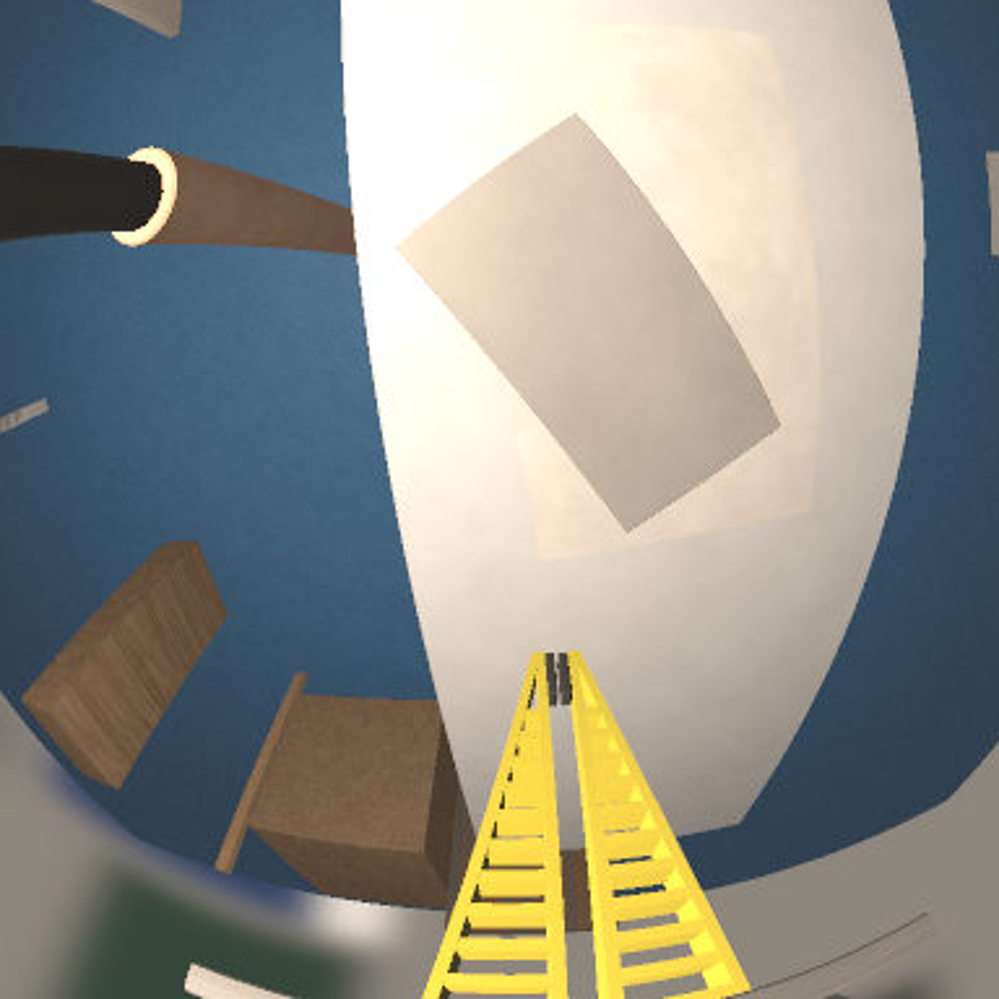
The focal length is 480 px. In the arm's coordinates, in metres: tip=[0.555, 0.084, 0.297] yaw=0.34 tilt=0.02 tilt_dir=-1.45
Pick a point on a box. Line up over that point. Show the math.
Box: at (597, 321)
Spot straight below the gripper: (526, 397)
Gap right in the picture: about 0.044 m
Gap up in the picture: about 0.065 m
Picture right, in the arm's axes = (cos(yaw), sin(yaw)) = (cos(0.34), sin(0.34)) = (0.943, 0.333)
Picture up, in the arm's axes = (-sin(yaw), cos(yaw)) = (-0.333, 0.943)
Move = gap right * picture right + gap up * picture up = 0.044 * (0.943, 0.333) + 0.065 * (-0.333, 0.943) = (0.020, 0.076) m
New position = tip + move = (0.555, 0.084) + (0.020, 0.076) = (0.575, 0.160) m
Distance to move = sqrt(0.020^2 + 0.076^2) = 0.079 m
Lined up to begin with (within 0.02 m)? 0.079 >= 0.02, so no
